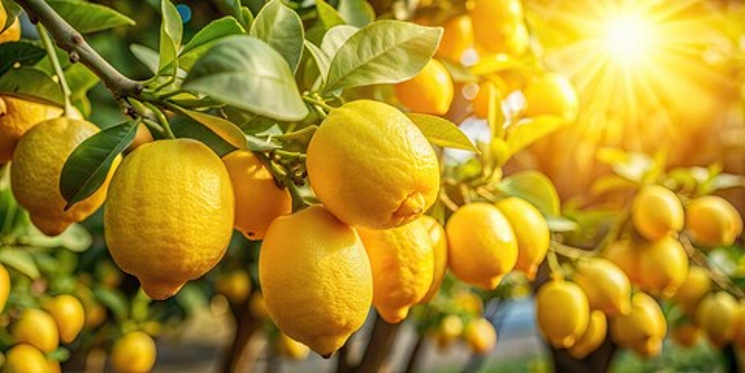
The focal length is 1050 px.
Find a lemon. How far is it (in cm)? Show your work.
Pixel: (169, 215)
Edge pixels: (152, 297), (183, 139)
Apparent span = sqrt((183 - 152)^2 + (297 - 139)^2) = 161 px
Real span ≈ 8.3 cm
Distance from the camera = focal length * real span / apparent span = 1050 * 8.3 / 161 = 54.1 cm
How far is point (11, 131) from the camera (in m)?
0.659
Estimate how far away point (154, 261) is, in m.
0.533
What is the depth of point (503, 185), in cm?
84.4
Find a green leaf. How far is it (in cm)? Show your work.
Pixel: (249, 78)
Edge pixels: (199, 59), (306, 108)
Apparent span = sqrt((306 - 199)^2 + (108 - 59)^2) = 118 px
Real span ≈ 5.3 cm
Distance from the camera = focal length * real span / apparent span = 1050 * 5.3 / 118 = 47.2 cm
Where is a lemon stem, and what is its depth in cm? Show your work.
Pixel: (56, 67)
Edge pixels: (41, 25), (70, 112)
Apparent span = sqrt((70 - 41)^2 + (112 - 25)^2) = 92 px
Real span ≈ 5.7 cm
Distance from the camera = focal length * real span / apparent span = 1050 * 5.7 / 92 = 65.1 cm
